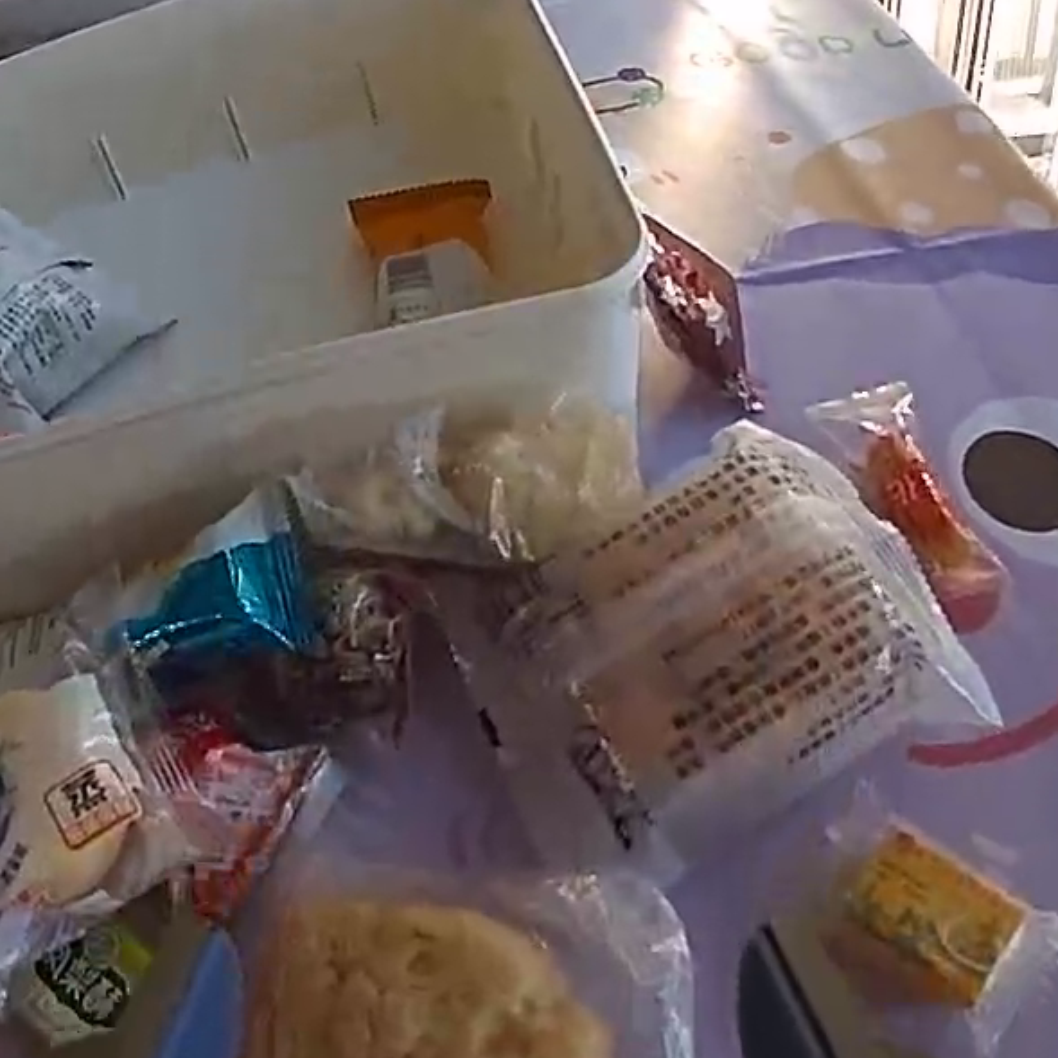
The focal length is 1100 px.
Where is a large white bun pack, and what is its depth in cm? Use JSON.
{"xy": [753, 625], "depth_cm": 24.9}
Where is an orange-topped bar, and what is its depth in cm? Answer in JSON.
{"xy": [417, 250], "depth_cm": 36.9}
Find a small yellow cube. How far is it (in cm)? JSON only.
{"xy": [924, 913], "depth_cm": 23.7}
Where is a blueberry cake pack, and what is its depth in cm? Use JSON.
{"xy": [15, 814], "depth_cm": 23.9}
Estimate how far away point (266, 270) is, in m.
0.407
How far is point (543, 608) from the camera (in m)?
0.266
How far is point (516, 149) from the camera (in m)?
0.412
